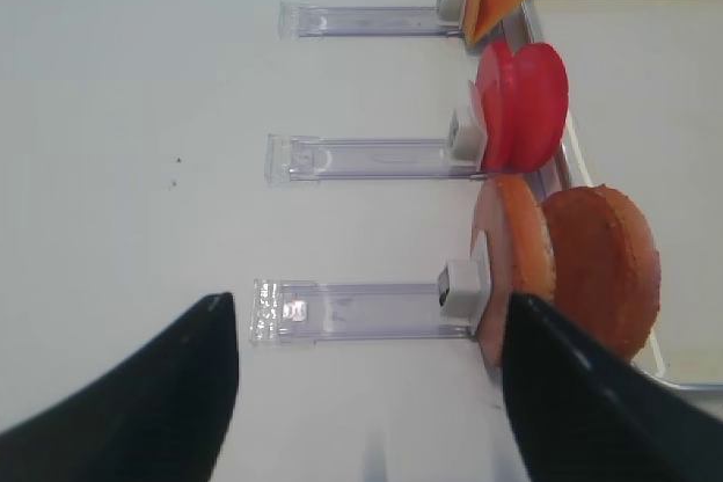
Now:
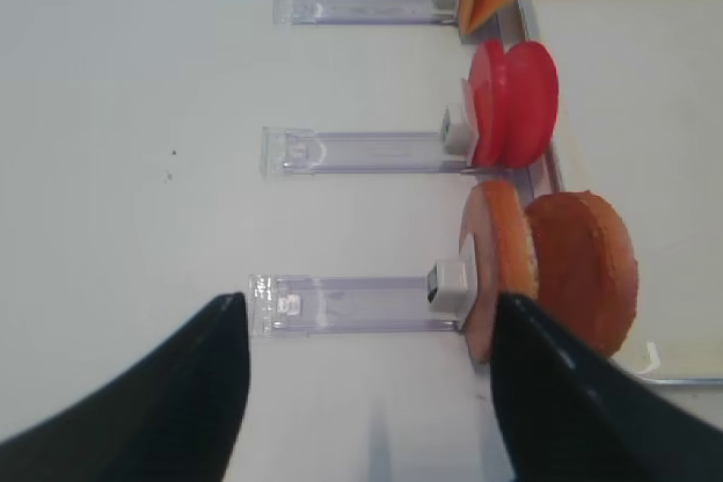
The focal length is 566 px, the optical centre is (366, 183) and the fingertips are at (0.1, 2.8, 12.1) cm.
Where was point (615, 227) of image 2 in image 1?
[634, 218]
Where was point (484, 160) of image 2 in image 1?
[494, 163]
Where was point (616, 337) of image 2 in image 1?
[640, 332]
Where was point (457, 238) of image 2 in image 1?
[467, 241]
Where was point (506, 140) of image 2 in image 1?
[516, 142]
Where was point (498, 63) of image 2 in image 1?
[506, 62]
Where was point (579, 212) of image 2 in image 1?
[595, 204]
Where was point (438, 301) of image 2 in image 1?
[450, 304]
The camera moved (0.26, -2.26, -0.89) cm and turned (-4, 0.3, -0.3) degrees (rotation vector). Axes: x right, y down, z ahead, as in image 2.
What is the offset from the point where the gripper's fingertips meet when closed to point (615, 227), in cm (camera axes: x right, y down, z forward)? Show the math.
Same point in image 1: (634, 218)
Lens distortion: small
Corrected for the turn = (634, 218) rotated by (4, -0.3, 0.3) degrees = (630, 180)
Disparity in y = 180 − 227 = -47 px
Pixels from centre = 180 − 183 = -3 px
Depth = (focal length × move down − pixels from centre × move ahead) / disparity = (566 × (-2.26) − (-3) × (-0.89)) / (-47) = (-1279.16 − 2.67) / (-47) = -1281.83 / (-47) = 27.3 cm
Right of the camera = (x − centre x) × depth / focal length = (615 − 366) × 27.3 / 566 = 12.0 cm
Down from the camera = (y − centre y) × depth / focal length = (227 − 183) × 27.3 / 566 = 2.1 cm
Offset = (right, down, depth) − fingertips = (12.0, 2.1, 27.3) − (0.1, 2.8, 12.1) = (11.9, -0.7, 15.2) cm
Would closing now pinch that exact spot? no
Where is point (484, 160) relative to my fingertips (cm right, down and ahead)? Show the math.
Same point in image 1: (494, 163)
Lens distortion: small
Corrected for the turn = (494, 163) rotated by (4, -0.3, 0.3) degrees = (492, 124)
Disparity in y = 124 − 160 = -36 px
Pixels from centre = 124 − 183 = -59 px
Depth = (focal length × move down − pixels from centre × move ahead) / disparity = (566 × (-2.26) − (-59) × (-0.89)) / (-36) = (-1279.16 − 52.51) / (-36) = -1331.67 / (-36) = 37.0 cm
Right of the camera = (x − centre x) × depth / focal length = (484 − 366) × 37.0 / 566 = 7.7 cm
Down from the camera = (y − centre y) × depth / focal length = (160 − 183) × 37.0 / 566 = -1.5 cm
Offset = (right, down, depth) − fingertips = (7.7, -1.5, 37.0) − (0.1, 2.8, 12.1) = (7.6, -4.3, 24.9) cm
Would closing now pinch that exact spot? no
